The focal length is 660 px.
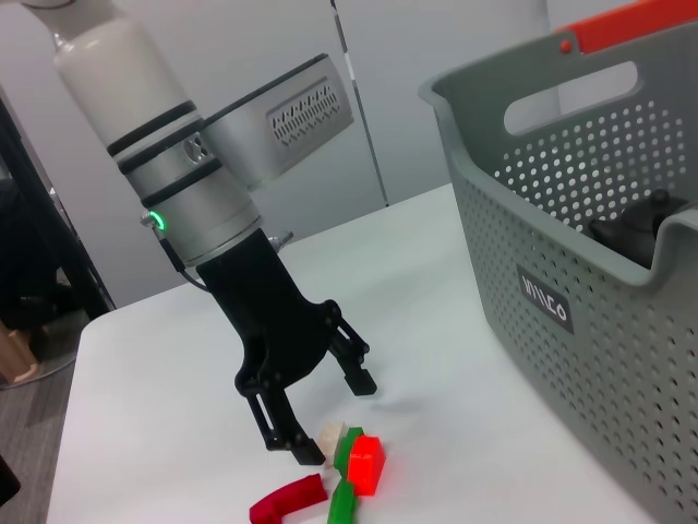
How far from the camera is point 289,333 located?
40.0 centimetres

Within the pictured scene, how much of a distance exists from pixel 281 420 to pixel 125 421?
213mm

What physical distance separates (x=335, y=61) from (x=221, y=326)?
1.217 feet

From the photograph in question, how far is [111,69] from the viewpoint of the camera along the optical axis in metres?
0.342

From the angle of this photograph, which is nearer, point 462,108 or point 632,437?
point 632,437

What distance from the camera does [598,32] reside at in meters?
0.490

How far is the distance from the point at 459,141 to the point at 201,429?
296mm

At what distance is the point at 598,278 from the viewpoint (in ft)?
0.956

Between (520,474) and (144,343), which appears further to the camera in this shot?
(144,343)

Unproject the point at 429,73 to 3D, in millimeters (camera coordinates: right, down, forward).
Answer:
(93, -242, 838)

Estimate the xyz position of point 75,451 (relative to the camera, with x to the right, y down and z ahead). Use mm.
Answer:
(-226, 150, 538)

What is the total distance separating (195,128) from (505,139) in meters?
0.246

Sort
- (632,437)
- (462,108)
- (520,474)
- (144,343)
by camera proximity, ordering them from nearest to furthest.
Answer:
(632,437)
(520,474)
(462,108)
(144,343)

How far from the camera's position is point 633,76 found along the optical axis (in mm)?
662

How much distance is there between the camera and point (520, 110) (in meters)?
0.850

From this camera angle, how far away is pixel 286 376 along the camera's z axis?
1.314ft

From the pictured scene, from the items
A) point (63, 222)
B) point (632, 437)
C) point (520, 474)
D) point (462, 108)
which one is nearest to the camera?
point (632, 437)

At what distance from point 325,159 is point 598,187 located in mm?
418

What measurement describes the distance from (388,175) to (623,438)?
0.610m

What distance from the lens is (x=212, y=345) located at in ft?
2.045

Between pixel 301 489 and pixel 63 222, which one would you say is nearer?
pixel 301 489

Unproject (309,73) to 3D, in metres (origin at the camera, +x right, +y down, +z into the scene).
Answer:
(-0.026, -0.107, 0.369)

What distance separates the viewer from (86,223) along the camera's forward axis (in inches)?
34.78
